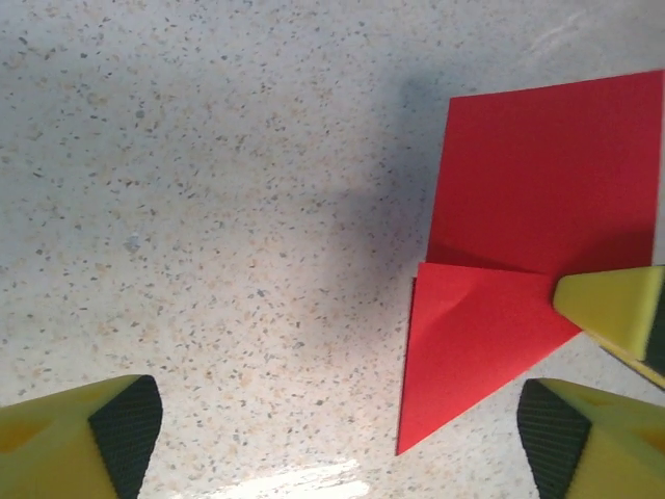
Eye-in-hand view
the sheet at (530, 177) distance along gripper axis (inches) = 4.9
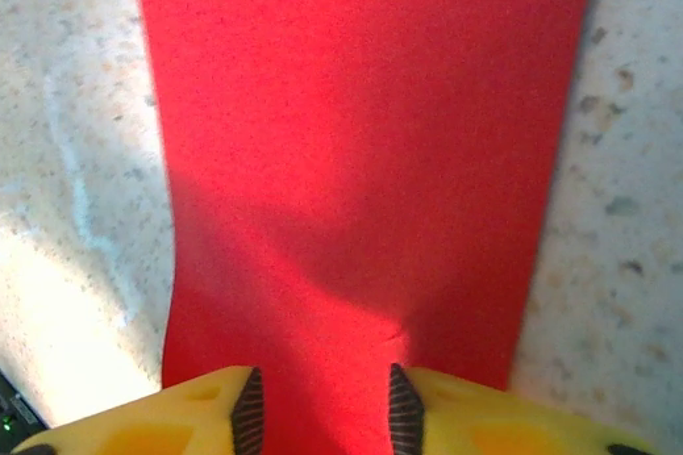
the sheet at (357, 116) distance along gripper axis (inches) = 0.6
